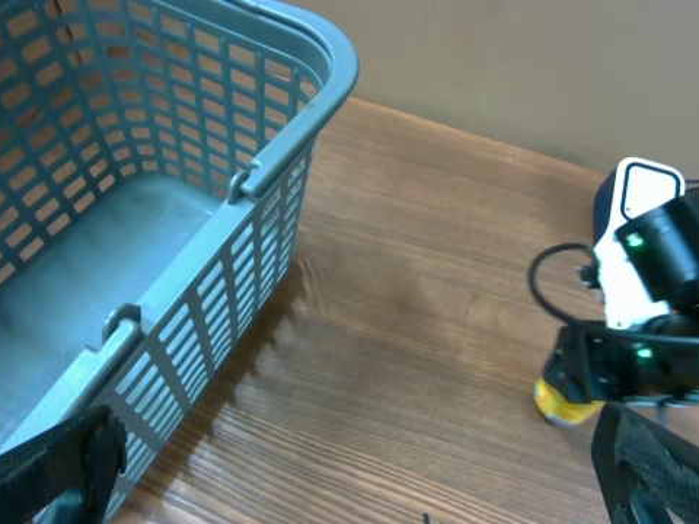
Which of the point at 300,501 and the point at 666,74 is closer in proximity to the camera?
the point at 300,501

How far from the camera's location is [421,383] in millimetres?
503

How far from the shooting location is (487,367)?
1.704 feet

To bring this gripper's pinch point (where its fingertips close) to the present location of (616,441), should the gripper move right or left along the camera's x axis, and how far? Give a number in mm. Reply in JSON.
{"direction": "right", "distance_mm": 49}

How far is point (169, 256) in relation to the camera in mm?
524

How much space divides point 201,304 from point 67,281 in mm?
266

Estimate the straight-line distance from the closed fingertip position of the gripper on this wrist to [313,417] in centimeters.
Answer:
39.9

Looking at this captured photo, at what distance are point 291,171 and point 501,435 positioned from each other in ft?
1.12

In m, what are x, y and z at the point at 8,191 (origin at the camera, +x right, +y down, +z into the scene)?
(-0.313, -0.065, 0.435)

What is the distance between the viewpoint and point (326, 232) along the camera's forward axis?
23.60 inches

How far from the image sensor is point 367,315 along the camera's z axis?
1.777ft

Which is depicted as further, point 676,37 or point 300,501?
point 676,37

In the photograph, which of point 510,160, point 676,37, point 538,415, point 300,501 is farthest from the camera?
point 510,160

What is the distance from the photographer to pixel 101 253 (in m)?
0.52

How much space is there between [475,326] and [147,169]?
0.43m

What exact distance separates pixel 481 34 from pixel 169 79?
1.334ft

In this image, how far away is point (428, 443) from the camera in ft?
1.54

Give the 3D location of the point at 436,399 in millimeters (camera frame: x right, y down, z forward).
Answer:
(91, 145, 494)

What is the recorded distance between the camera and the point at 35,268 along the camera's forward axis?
1.604 ft

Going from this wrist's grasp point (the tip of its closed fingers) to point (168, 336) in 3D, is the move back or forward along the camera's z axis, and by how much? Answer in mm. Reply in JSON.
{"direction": "forward", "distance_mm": 193}

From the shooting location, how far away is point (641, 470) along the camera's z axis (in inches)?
3.07

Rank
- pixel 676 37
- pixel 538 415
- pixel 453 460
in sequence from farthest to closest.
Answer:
pixel 676 37, pixel 538 415, pixel 453 460

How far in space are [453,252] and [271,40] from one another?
0.34m

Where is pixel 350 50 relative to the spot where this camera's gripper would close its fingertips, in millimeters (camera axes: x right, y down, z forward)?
(0, -185, 242)

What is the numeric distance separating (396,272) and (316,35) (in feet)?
0.99

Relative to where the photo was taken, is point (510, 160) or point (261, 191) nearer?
point (261, 191)

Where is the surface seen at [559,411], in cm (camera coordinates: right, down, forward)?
(20.8, 14.8, 46.0)
